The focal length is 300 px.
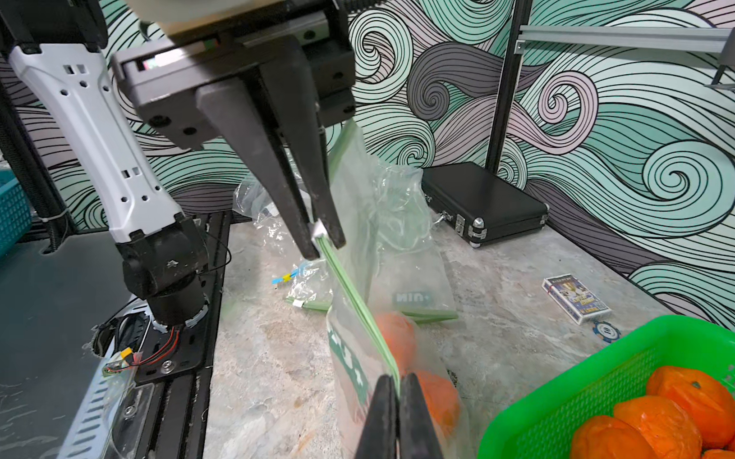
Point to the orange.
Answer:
[439, 401]

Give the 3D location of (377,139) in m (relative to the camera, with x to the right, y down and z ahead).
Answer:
(0.030, -0.221, 0.789)

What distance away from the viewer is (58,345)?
0.446 metres

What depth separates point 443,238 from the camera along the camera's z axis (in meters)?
0.661

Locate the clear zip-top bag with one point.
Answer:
[350,333]

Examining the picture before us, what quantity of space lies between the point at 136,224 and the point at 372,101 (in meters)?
0.546

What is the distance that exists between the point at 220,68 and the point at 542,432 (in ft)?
1.222

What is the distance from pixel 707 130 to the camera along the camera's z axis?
0.435 m

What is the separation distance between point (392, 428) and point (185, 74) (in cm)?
14.4

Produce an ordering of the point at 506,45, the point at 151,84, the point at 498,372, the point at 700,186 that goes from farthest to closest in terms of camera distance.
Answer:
1. the point at 506,45
2. the point at 700,186
3. the point at 498,372
4. the point at 151,84

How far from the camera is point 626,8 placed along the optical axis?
51.8 cm

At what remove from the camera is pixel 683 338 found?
1.150ft

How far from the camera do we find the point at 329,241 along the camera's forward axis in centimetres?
14.5

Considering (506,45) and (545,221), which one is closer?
(545,221)

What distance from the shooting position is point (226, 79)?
0.132 m

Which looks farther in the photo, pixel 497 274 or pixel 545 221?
pixel 545 221

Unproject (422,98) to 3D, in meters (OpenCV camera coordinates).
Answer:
(0.149, -0.321, 0.776)

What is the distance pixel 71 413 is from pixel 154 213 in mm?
218

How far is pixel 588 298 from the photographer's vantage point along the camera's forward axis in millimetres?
507
